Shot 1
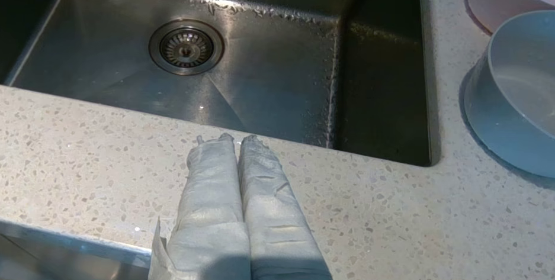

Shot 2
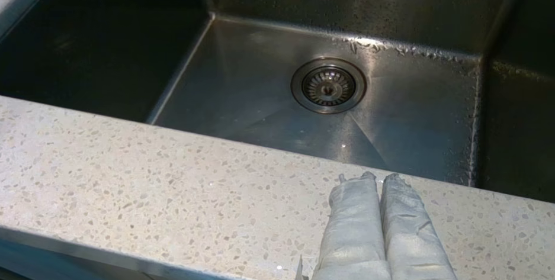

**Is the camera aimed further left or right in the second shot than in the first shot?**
left

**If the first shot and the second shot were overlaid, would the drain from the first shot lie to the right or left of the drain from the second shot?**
left

